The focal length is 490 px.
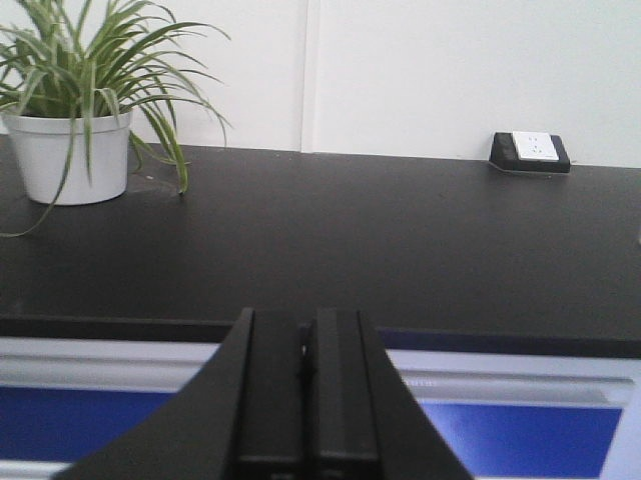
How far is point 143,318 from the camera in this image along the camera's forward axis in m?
0.464

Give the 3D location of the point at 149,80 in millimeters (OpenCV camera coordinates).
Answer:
(-269, -233, 839)

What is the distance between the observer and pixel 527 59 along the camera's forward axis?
1085 mm

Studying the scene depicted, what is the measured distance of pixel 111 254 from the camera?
0.584 metres

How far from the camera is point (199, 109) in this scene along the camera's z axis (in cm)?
109.8

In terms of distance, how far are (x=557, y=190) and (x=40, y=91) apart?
885mm

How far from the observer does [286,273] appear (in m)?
0.556

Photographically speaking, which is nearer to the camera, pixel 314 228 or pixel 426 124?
pixel 314 228

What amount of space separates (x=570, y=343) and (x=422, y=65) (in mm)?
757

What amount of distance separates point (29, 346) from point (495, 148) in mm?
1000

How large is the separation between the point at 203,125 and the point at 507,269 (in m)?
0.752

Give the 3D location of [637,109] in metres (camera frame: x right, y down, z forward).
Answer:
(0.746, -0.247, 1.129)

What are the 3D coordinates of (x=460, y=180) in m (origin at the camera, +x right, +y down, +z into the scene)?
(0.295, -0.073, 0.965)

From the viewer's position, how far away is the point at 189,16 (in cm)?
102.1

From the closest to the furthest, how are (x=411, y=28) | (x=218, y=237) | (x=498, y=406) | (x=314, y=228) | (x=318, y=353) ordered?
(x=318, y=353) < (x=498, y=406) < (x=218, y=237) < (x=314, y=228) < (x=411, y=28)

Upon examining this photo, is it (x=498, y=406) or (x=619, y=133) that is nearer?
(x=498, y=406)

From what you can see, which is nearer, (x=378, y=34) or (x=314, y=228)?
(x=314, y=228)

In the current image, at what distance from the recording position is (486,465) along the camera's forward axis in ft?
1.725

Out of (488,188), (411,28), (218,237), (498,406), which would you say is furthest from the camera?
(411,28)

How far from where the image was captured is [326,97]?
1100 mm

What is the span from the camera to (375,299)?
1.676ft

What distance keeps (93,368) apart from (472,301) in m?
0.382

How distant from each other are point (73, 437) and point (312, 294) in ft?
0.910
